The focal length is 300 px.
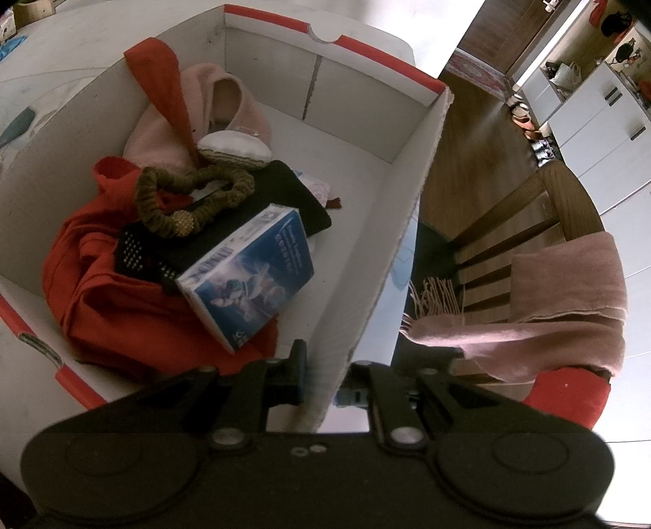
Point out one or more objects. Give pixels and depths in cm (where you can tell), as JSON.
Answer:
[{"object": "cardboard box", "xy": [379, 261]}, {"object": "box wall", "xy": [366, 285]}, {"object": "blue carton", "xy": [252, 277], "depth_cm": 14.2}]

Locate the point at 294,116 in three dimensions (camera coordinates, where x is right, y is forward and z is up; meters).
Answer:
(-0.029, 0.264, 0.153)

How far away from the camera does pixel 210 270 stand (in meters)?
0.124

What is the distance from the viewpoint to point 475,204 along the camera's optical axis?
4.369 ft

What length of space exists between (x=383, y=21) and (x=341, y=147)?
107.3 centimetres

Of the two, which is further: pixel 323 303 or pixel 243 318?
pixel 323 303

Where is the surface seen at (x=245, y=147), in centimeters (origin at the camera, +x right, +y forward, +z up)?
(-5.1, 17.9, 8.2)

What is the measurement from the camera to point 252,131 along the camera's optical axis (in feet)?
0.740

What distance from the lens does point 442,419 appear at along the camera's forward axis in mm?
63

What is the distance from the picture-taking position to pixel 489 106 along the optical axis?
71.05 inches

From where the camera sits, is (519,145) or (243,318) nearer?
(243,318)

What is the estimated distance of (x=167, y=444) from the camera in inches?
1.84

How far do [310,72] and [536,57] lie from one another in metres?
2.977

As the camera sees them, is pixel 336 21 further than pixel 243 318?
Yes

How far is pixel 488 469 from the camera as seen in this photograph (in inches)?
1.55

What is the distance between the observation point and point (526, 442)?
0.143ft

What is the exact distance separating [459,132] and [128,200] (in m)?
1.859

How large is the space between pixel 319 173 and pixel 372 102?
3.03 inches
